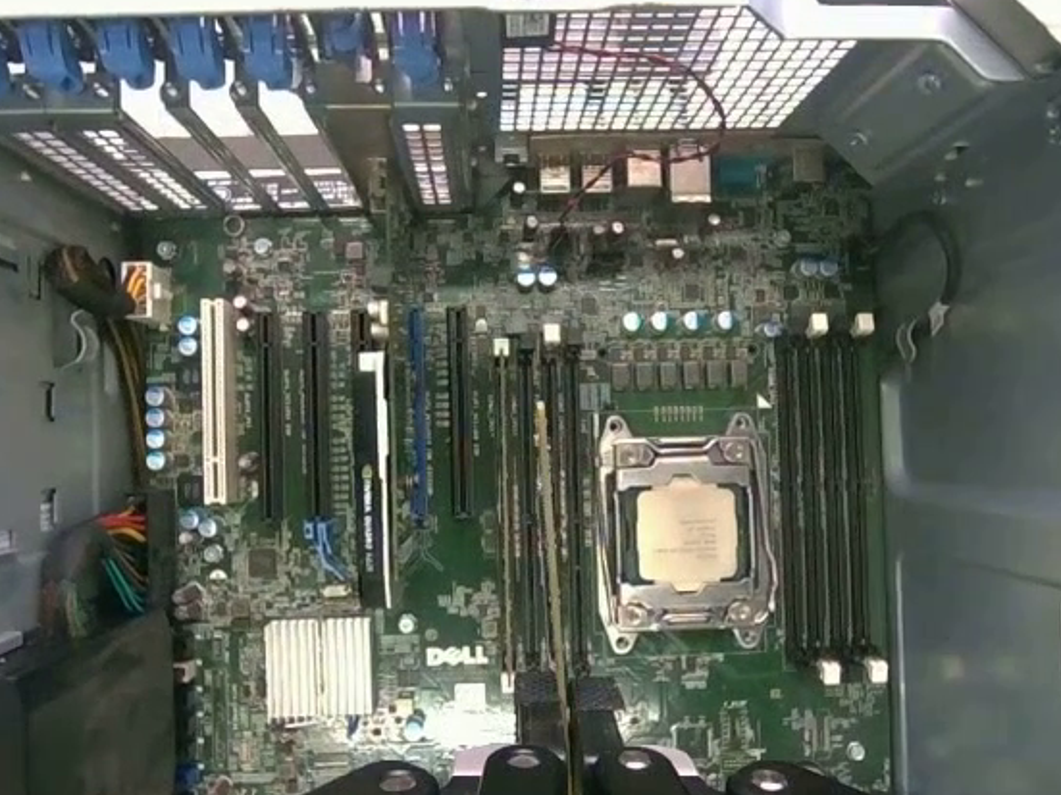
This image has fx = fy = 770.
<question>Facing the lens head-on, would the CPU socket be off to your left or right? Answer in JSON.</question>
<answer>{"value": "left"}</answer>
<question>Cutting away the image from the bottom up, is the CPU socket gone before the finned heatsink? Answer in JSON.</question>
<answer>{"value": "no"}</answer>
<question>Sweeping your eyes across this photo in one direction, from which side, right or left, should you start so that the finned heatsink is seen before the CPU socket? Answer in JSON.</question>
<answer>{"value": "left"}</answer>
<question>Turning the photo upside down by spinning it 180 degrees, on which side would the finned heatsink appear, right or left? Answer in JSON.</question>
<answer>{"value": "right"}</answer>
